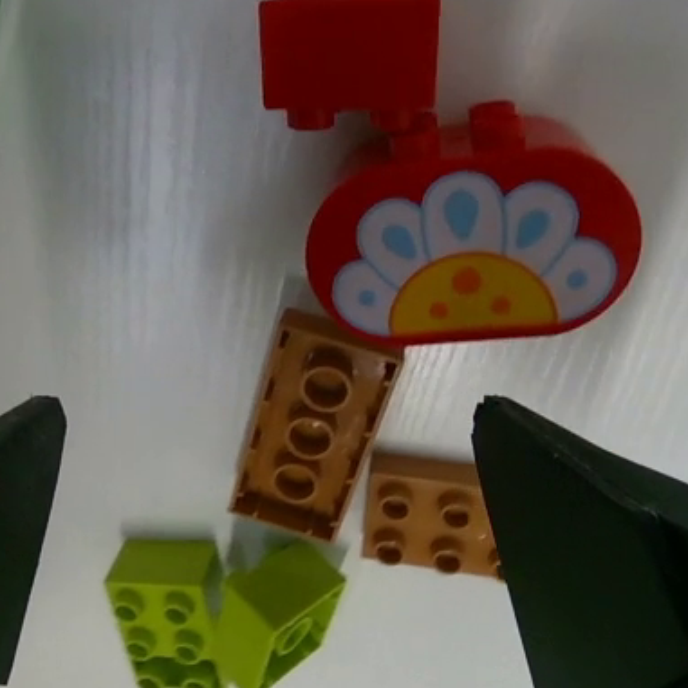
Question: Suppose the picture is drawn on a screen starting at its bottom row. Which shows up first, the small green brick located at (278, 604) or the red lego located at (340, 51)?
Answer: The small green brick

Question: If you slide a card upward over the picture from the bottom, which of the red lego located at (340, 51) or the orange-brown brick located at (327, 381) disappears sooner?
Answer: The orange-brown brick

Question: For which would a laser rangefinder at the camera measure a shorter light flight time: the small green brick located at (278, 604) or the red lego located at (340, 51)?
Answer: The red lego

